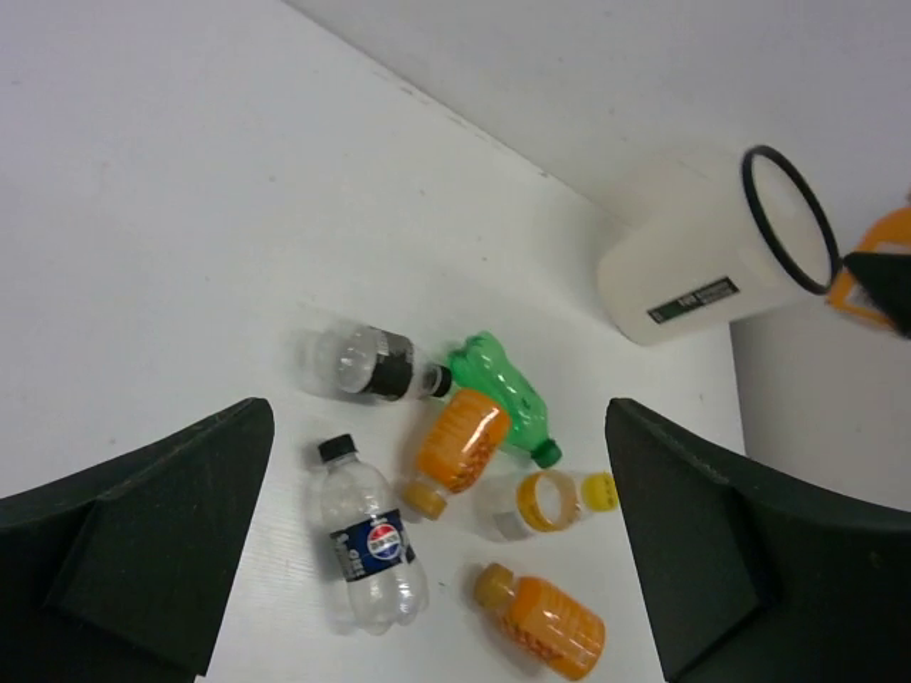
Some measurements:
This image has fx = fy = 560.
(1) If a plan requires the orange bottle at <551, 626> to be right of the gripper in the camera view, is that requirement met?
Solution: yes
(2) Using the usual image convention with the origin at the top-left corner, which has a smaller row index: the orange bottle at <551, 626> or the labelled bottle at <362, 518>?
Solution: the labelled bottle
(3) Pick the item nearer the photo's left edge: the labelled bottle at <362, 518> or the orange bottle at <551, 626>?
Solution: the labelled bottle
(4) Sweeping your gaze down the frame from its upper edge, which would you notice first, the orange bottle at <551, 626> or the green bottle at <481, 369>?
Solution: the green bottle
